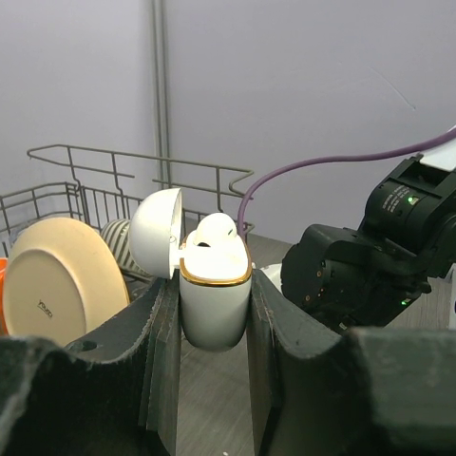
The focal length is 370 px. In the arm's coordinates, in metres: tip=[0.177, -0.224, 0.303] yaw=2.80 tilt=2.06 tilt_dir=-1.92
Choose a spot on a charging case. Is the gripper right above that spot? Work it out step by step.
Charging case: at (213, 260)
Where the gripper would land: (214, 275)
Error right in the picture ≈ 0.000 m
Error up in the picture ≈ -0.028 m, after correcting for the viewing angle (in raw pixels, the point is above the landing spot)
Picture right, in the arm's axes = (cos(yaw), sin(yaw)) = (cos(2.80), sin(2.80)) = (-0.942, 0.335)
Picture up, in the arm's axes = (-sin(yaw), cos(yaw)) = (-0.335, -0.942)
Move = error right × picture right + error up × picture up = 0.000 × (-0.942, 0.335) + (-0.028) × (-0.335, -0.942) = (0.009, 0.026) m
Target = tip + move = (0.177, -0.224) + (0.009, 0.026) = (0.186, -0.198) m
Length of the move = √(0.009² + 0.026²) = 0.028 m
Lined up (within 0.02 m)? 0.028 ≥ 0.02, so no
